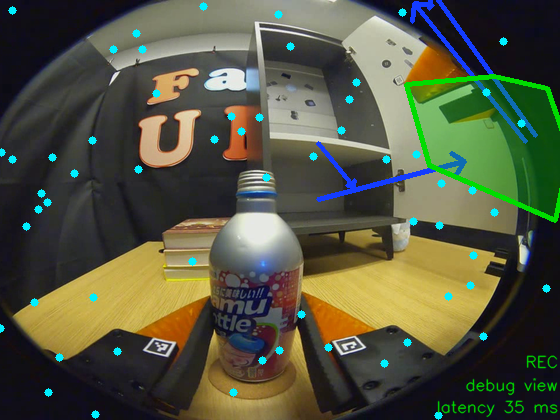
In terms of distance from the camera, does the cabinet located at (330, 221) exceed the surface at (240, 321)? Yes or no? yes
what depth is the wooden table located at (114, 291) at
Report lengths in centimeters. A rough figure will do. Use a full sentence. The camera sees the wooden table located at (114, 291) at a depth of 24 centimeters.
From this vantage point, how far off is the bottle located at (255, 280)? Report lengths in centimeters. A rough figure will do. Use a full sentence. Along the camera's viewing axis, the bottle located at (255, 280) is 9 centimeters out.
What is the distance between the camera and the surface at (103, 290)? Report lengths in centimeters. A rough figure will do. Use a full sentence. In camera coordinates, the surface at (103, 290) has a depth of 23 centimeters.
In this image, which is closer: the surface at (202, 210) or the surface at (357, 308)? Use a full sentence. Of the surface at (357, 308) and the surface at (202, 210), the one nearer the lens is the surface at (357, 308).
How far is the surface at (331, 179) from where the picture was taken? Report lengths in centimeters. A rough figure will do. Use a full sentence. The estimated depth of the surface at (331, 179) from the camera is 66 centimeters.
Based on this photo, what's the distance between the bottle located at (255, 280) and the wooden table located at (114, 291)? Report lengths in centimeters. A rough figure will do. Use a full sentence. A string stretched from the bottle located at (255, 280) to the wooden table located at (114, 291) would measure 40 centimeters.
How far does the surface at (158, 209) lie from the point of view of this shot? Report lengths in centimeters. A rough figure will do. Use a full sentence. From the lens, the surface at (158, 209) is about 74 centimeters away.
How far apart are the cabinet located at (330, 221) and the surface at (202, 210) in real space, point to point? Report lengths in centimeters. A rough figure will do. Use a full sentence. A string stretched from the cabinet located at (330, 221) to the surface at (202, 210) would measure 58 centimeters.
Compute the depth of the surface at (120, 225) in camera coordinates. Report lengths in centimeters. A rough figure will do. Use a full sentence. The surface at (120, 225) appears at a camera distance of 67 centimeters.
